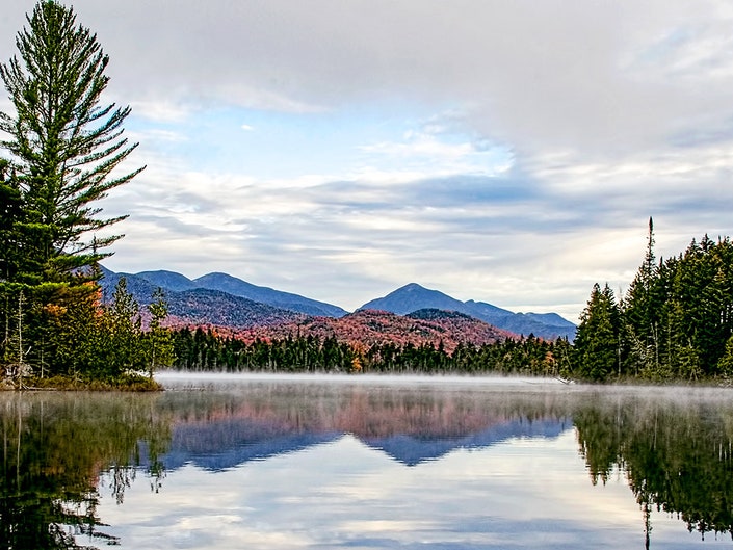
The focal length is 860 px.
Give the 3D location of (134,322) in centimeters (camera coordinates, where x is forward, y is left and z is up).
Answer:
(6405, 1717, -354)

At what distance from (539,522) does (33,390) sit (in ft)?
155

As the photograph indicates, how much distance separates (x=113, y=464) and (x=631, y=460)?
12873 millimetres

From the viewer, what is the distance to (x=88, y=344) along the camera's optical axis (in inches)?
2276

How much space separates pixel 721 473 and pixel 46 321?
158 feet

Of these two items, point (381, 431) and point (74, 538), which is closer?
point (74, 538)

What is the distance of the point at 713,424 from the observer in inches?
1309

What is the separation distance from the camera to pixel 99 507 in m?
14.3

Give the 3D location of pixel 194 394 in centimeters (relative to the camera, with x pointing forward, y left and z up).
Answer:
(5639, 1119, -781)

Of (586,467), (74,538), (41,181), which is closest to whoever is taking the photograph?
(74,538)

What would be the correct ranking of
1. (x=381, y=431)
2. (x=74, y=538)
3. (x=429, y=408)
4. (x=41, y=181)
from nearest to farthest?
1. (x=74, y=538)
2. (x=381, y=431)
3. (x=429, y=408)
4. (x=41, y=181)

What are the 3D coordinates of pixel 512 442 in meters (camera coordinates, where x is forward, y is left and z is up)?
(27.23, -4.61, -5.31)

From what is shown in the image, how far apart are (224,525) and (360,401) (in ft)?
124

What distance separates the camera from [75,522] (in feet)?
42.7

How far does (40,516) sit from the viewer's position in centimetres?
1320

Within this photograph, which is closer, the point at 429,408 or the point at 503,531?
the point at 503,531

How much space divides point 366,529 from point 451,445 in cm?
1315

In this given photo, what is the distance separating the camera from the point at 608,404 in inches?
1928

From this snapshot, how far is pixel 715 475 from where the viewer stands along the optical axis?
62.8ft

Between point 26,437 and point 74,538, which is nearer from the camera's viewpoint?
point 74,538

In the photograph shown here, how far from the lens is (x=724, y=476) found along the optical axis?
746 inches

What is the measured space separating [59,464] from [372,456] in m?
8.01

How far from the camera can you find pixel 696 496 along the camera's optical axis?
1650 centimetres
